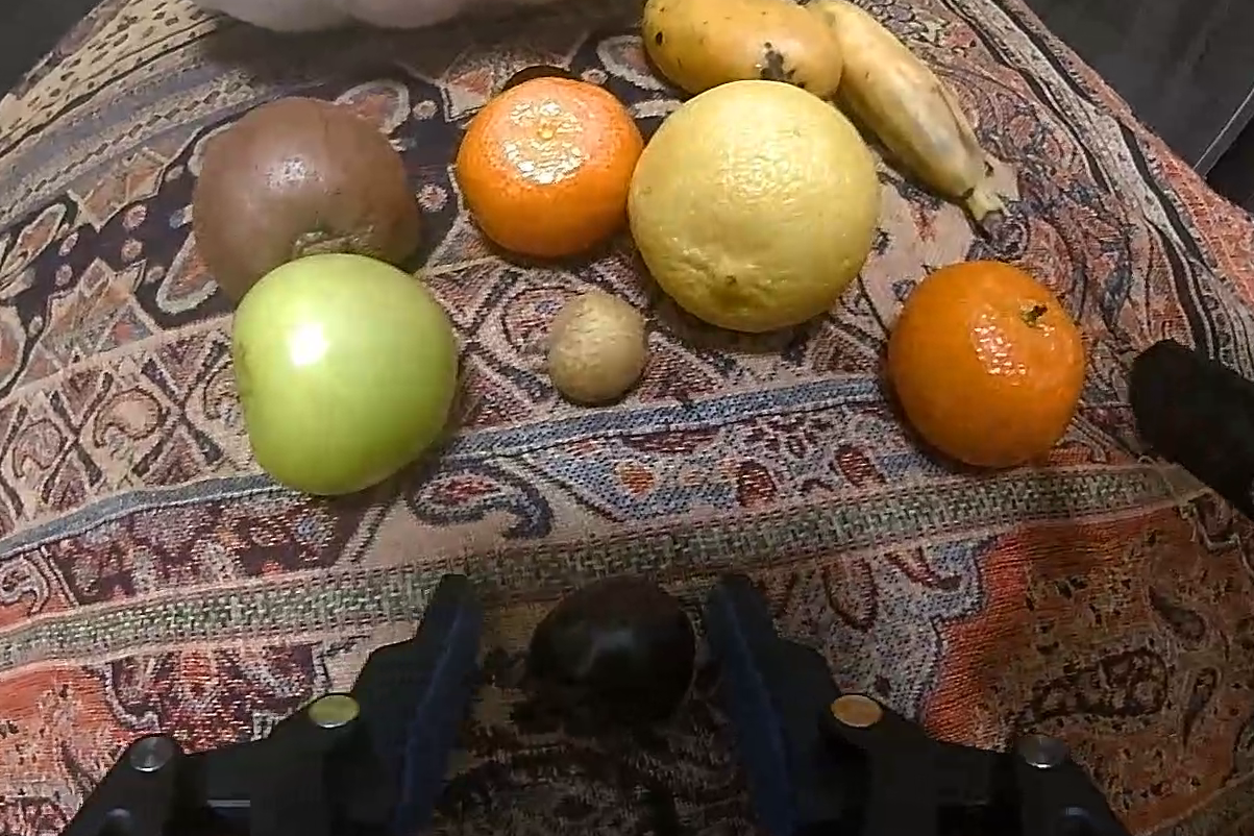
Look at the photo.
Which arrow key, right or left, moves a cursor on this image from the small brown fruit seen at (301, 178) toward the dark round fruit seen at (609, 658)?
Right
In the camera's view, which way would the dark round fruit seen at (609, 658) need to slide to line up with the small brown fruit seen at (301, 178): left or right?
Left
